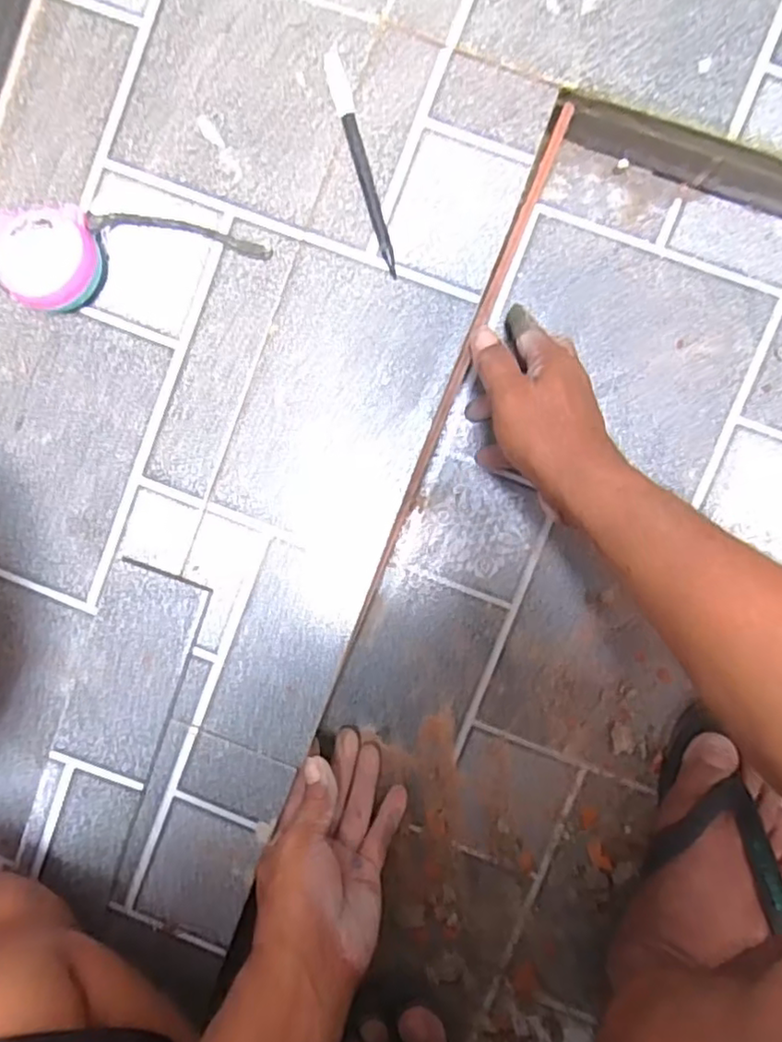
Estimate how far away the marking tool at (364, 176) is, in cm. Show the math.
Edge pixels: (328, 50), (396, 277)
Actual size across the line of sight ≈ 16.1 cm
Apparent size = √((396 - 328)² + (277 - 50)²) = 237 px
Focal length ≈ 630 px
Depth = focal length × actual size / apparent size = 630 × 16.1 / 237 = 42.8 cm
